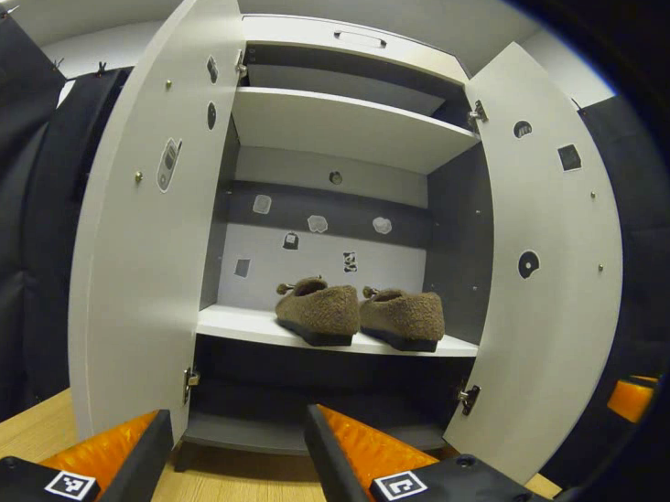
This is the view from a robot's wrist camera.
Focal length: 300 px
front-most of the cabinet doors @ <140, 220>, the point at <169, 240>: the cabinet doors @ <140, 220>
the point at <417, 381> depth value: 25.0 inches
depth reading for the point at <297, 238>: 26.5 inches
